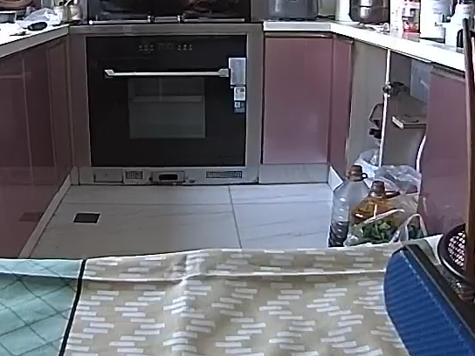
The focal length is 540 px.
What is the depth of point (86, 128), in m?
2.594
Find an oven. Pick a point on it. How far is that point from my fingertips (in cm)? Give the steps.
Where the fingertips would meet: pixel (167, 241), depth ≈ 13.1 cm
Oven: pixel (171, 93), depth ≈ 255.3 cm
Forward = object depth − fingertip depth = 255.3 − 13.1 = 242.2 cm
Right of the fingertips ≈ 1.6 cm
Down from the fingertips ≈ -7.0 cm
Distance = √(forward² + right² + down²) = √(242.2² + 1.6² + (-7.0)²) = 242.3 cm
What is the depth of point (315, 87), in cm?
252.4
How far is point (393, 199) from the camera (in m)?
1.608
